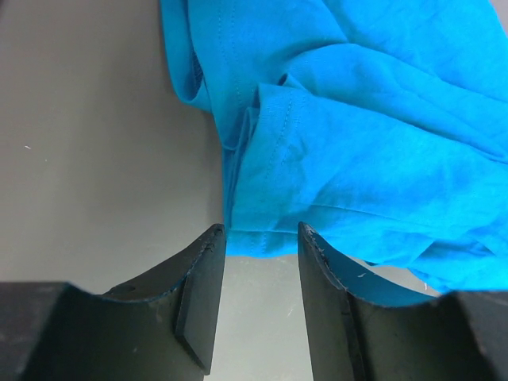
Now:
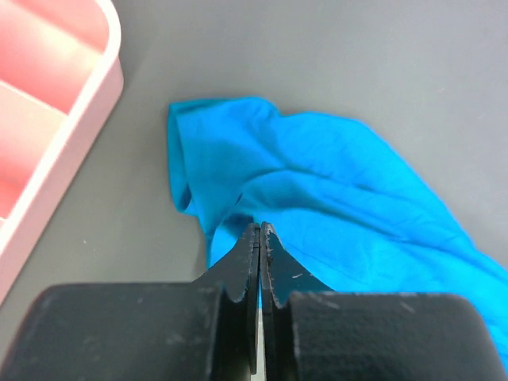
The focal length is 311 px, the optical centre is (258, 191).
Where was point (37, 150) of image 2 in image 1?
out of view
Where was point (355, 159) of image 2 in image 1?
[448, 36]
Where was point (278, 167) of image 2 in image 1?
[338, 39]
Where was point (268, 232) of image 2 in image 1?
on the gripper
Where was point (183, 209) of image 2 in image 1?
[189, 96]
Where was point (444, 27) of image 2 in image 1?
out of view
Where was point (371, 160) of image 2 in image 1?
[469, 38]
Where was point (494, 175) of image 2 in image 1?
out of view
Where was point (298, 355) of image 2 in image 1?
on the gripper
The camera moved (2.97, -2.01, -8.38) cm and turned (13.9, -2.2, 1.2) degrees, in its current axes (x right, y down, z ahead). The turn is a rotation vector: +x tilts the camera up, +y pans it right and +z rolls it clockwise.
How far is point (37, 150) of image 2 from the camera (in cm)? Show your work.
Match in image 1: out of view, so can't triangulate
Estimated depth ≈ 21.6 cm
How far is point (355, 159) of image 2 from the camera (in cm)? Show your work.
Match in image 1: (448, 36)
Lens distortion: small
With the camera's turn undone = (448, 36) rotated by (-13.9, 2.2, -1.2) degrees = (445, 115)
Parallax in x = 445 − 355 = 90 px
Pixels from centre = 445 − 258 = 187 px
Depth = (focal length × move right − pixels from centre × move ahead) / parallax = (311 × 2.97 − 187 × (-8.38)) / 90 = (923.67 − (-1567.06)) / 90 = 2490.73 / 90 = 27.7 cm
